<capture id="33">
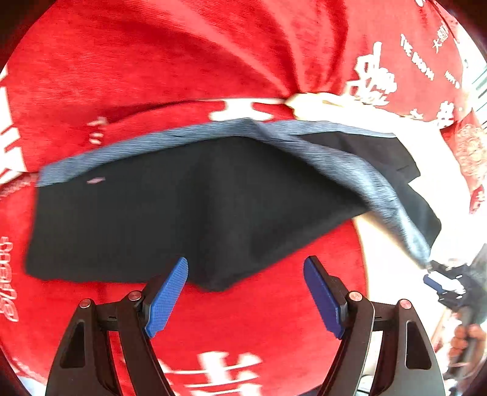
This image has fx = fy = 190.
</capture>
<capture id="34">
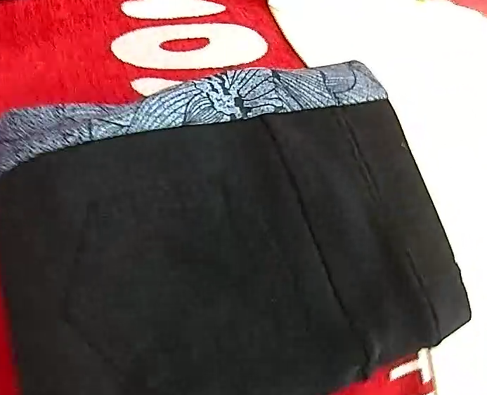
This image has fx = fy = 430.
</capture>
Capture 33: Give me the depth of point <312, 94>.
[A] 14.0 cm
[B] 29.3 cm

[B]

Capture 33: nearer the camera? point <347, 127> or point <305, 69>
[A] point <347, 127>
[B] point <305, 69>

[B]

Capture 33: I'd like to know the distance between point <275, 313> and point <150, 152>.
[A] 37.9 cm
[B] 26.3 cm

[B]

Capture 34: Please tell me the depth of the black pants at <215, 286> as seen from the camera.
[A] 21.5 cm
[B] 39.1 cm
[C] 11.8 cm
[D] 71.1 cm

[A]

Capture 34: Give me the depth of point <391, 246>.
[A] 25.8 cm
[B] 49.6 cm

[A]

